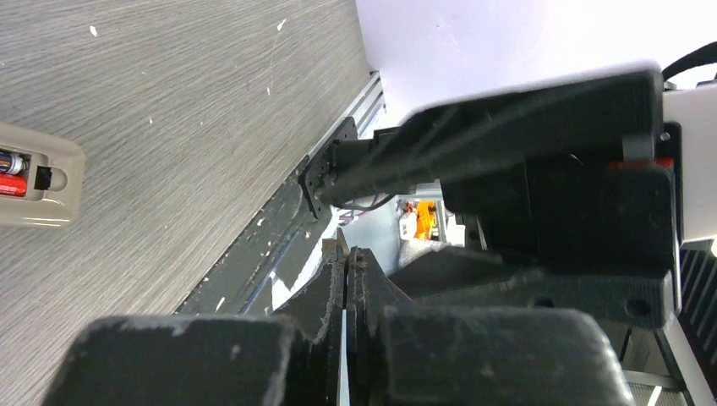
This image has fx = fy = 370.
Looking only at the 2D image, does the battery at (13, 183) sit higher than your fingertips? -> Yes.
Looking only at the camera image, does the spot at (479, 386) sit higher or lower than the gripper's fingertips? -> The spot at (479, 386) is lower in the camera image.
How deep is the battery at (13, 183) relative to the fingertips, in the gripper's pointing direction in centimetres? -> It's 3.6 cm.
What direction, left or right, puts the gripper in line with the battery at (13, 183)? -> Left!
